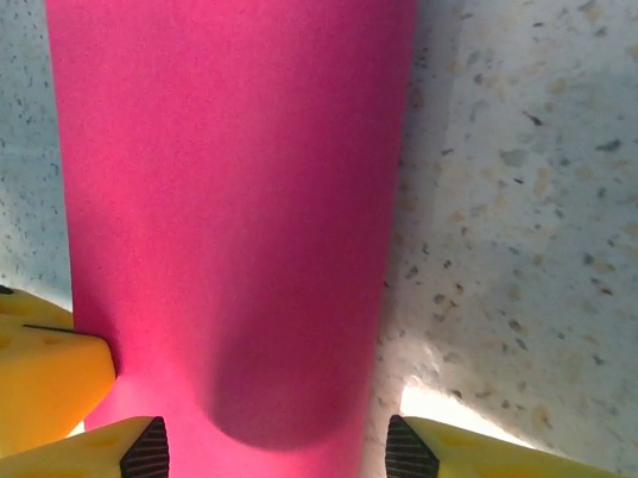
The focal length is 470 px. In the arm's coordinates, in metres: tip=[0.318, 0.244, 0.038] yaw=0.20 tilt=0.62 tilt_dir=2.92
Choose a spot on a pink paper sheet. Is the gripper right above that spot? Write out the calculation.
Pink paper sheet: at (229, 107)
Going straight down, the gripper lands at: (277, 439)
Error right in the picture ≈ -0.006 m
Error up in the picture ≈ 0.063 m
Picture right, in the arm's axes = (cos(yaw), sin(yaw)) = (cos(0.20), sin(0.20)) = (0.980, 0.199)
Picture up, in the arm's axes = (-sin(yaw), cos(yaw)) = (-0.199, 0.980)
Move = error right × picture right + error up × picture up = -0.006 × (0.980, 0.199) + 0.063 × (-0.199, 0.980) = (-0.018, 0.061) m
Target = tip + move = (0.318, 0.244) + (-0.018, 0.061) = (0.300, 0.305) m
Distance to move = √((-0.018)² + 0.061²) = 0.064 m
Lined up (within 0.02 m)? 0.064 ≥ 0.02, so no
